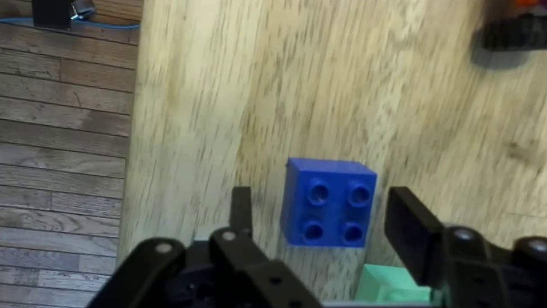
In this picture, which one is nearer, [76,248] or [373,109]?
[373,109]

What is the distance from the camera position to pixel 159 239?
0.375ft

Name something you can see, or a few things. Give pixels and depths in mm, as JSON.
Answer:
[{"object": "blue lego block", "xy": [328, 202], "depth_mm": 163}]

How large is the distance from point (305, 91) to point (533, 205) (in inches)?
4.86

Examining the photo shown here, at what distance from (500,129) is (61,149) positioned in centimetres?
108.7

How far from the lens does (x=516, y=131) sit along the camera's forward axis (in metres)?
0.19

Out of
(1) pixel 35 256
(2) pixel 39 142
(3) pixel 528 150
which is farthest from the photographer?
(1) pixel 35 256

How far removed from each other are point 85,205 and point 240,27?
109.3 cm

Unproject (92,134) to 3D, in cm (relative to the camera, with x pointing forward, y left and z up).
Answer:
(106.0, 47.7, 5.1)

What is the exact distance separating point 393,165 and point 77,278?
1.22 meters

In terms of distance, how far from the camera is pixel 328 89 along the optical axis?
0.17m

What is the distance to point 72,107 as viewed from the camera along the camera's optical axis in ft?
3.38

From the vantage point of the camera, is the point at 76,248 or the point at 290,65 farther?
the point at 76,248

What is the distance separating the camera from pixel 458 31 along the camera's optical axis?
175 mm

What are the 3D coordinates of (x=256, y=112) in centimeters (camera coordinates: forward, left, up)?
(17.2, 0.7, 1.7)

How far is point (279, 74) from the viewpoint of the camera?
16.9cm

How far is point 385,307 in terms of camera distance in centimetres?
9.7

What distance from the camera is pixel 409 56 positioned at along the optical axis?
175 millimetres
